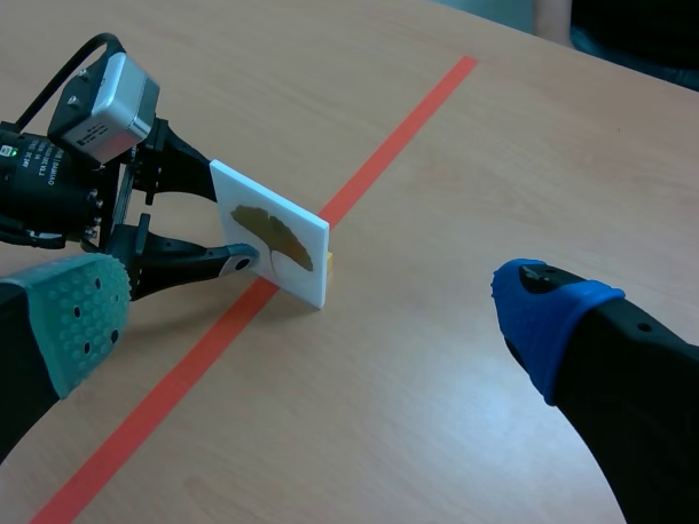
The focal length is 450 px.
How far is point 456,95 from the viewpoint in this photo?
49.8 centimetres

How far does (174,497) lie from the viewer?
0.272 m

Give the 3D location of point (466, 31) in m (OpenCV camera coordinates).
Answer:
(0.151, -0.297, 0.572)

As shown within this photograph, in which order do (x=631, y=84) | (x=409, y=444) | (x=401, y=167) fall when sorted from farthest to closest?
1. (x=631, y=84)
2. (x=401, y=167)
3. (x=409, y=444)

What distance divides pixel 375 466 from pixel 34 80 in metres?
0.536

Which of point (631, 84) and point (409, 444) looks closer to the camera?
point (409, 444)

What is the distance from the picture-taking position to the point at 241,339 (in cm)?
33.1

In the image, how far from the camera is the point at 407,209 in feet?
1.326

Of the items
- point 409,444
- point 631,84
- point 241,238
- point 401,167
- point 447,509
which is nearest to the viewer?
point 447,509

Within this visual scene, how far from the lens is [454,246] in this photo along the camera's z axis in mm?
383

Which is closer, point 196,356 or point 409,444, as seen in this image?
point 409,444

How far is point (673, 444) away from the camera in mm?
64

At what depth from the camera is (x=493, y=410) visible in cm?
30.6

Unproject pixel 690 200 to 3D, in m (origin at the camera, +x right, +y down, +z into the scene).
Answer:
(0.325, -0.058, 0.419)

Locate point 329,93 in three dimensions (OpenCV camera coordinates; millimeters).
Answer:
(-22, -186, 495)

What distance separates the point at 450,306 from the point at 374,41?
1.216 feet

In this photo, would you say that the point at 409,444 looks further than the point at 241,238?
No

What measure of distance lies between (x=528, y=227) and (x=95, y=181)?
0.336 m

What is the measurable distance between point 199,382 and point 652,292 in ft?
1.188

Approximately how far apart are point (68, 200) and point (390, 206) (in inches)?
9.80

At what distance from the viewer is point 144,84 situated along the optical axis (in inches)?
9.35

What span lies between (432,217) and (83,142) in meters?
0.272

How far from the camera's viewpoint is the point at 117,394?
1.002 feet
